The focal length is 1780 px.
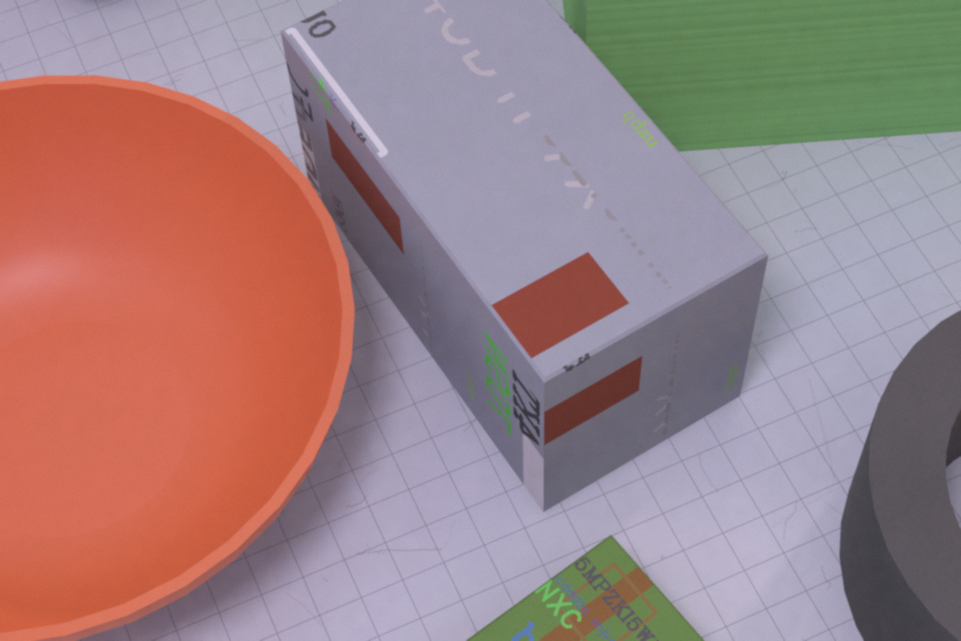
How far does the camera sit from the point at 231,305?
0.493 m

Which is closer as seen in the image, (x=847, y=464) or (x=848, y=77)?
(x=847, y=464)

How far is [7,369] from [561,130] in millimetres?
170

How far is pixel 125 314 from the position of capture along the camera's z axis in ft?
1.645

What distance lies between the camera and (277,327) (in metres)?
0.480

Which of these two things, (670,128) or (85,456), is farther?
(670,128)

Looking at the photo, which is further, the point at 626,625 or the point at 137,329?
the point at 137,329

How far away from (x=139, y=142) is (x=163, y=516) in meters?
0.104

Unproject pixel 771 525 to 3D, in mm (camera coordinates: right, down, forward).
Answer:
(76, 54, 468)

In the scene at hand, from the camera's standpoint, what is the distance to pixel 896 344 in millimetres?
495

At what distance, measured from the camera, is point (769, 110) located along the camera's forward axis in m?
0.517

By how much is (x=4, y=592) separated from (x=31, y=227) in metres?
0.108

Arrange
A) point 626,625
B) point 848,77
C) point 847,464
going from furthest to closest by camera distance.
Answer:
1. point 848,77
2. point 847,464
3. point 626,625

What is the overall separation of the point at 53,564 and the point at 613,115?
184mm

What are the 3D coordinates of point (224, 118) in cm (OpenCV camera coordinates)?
(-6.8, -5.4, 47.5)

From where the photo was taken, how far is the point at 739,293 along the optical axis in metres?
0.435

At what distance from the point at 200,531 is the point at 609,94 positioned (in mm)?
153

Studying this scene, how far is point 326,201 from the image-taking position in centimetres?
51.7

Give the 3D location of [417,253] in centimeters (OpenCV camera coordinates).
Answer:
(-1.6, -1.7, 45.5)

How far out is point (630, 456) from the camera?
1.559 ft

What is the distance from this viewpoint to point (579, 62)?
1.504ft

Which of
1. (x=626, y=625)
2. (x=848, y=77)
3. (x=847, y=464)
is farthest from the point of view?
(x=848, y=77)

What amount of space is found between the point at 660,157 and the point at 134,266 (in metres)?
0.157
